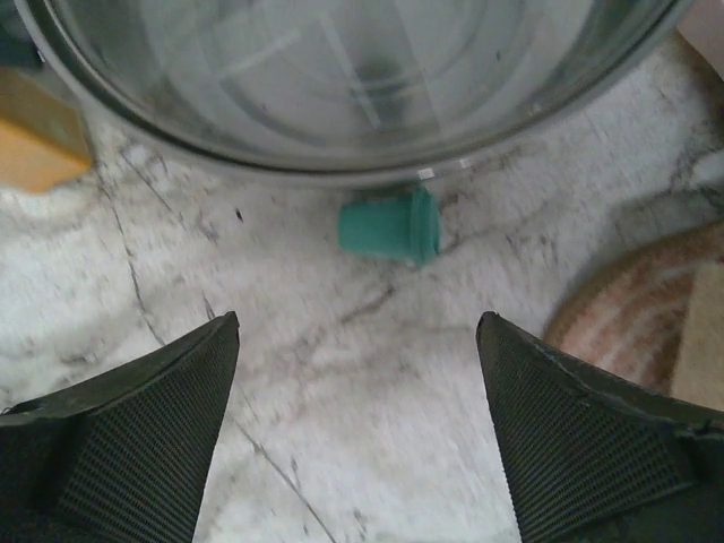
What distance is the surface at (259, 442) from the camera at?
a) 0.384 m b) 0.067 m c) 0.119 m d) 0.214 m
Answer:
d
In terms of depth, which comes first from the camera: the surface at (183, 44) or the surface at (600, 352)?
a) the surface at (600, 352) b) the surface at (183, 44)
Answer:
a
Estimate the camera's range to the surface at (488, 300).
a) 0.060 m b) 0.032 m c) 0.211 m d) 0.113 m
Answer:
c
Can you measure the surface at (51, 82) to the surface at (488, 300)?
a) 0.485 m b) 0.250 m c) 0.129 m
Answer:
b
